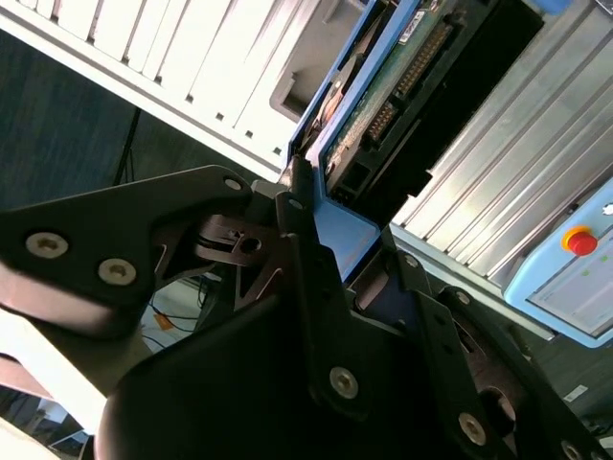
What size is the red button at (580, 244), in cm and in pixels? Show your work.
True size ≈ 2.8 cm
Edges: (573, 252), (591, 235)
Size in the image = √((591 - 573)² + (252 - 235)²) = 25 px
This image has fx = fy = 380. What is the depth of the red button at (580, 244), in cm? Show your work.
Distance = focal length × true size / size in the image = 380 × 2.8 / 25 = 42.6 cm
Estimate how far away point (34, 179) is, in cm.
138.2
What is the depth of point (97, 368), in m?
0.065
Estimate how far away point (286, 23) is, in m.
0.403
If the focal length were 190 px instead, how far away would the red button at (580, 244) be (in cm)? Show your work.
Distance = focal length × true size / size in the image = 190 × 2.8 / 25 = 21.3 cm
